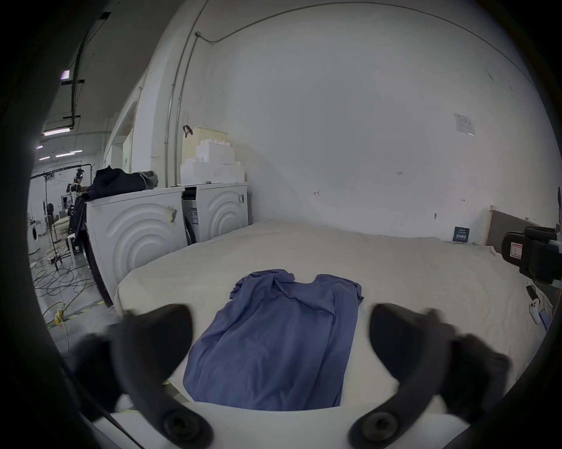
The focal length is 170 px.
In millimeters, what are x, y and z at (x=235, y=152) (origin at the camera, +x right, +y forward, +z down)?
(-467, 1548, -741)

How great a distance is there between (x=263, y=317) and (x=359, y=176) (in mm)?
1140

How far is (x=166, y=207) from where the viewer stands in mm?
739

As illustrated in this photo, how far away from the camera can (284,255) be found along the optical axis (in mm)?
737

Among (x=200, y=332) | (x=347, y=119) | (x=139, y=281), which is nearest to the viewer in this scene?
(x=200, y=332)

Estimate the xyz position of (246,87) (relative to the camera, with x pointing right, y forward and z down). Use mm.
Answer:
(-368, 1317, -1439)

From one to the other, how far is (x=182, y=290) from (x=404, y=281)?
30.54 inches

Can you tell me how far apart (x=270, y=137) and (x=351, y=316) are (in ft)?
4.758

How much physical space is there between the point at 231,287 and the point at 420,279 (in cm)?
70.8

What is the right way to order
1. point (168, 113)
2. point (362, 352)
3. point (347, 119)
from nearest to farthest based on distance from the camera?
point (362, 352) < point (347, 119) < point (168, 113)

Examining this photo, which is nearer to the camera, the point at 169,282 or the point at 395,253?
the point at 169,282

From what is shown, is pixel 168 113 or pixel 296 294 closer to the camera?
pixel 296 294

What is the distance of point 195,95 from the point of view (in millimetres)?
1470

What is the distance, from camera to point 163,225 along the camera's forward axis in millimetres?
731

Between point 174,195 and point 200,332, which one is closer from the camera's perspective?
point 200,332

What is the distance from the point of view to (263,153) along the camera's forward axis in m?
1.419

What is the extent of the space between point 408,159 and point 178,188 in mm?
1538

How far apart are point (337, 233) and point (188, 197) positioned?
1.020m

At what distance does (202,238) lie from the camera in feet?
3.320

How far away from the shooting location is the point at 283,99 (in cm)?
120.8

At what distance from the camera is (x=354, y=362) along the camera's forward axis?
9.41 inches

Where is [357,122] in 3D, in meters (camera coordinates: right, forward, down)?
(0.575, 1.019, -0.784)

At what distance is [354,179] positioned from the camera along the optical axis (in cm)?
114.2
